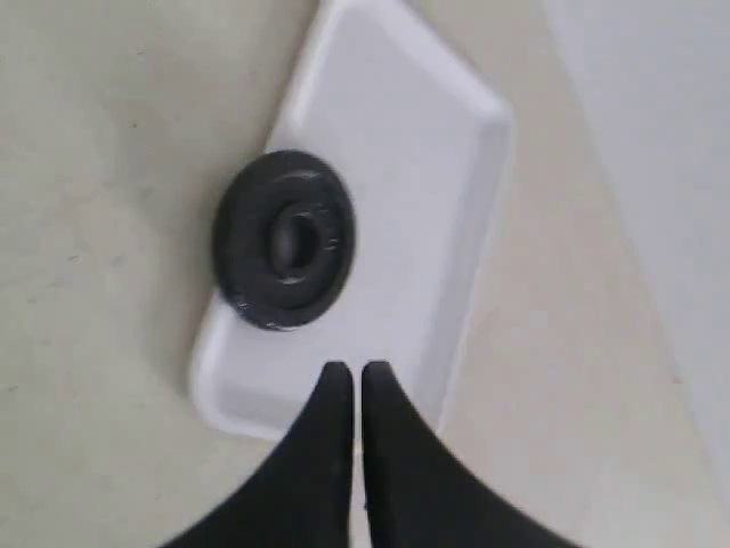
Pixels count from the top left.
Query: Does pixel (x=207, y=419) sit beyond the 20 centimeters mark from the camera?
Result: yes
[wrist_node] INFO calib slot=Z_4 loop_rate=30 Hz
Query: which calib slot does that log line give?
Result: The calib slot is Z_4.
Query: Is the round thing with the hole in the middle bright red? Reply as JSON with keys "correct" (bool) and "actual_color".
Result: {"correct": false, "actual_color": "black"}
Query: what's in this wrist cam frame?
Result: A black ring-shaped object rests on the edge of a white tray on a light beige surface, with the dark gripper fingers at the bottom.
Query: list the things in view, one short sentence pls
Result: A white tray, a black disc with a central hole, a light beige surface and dark gripper fingers.
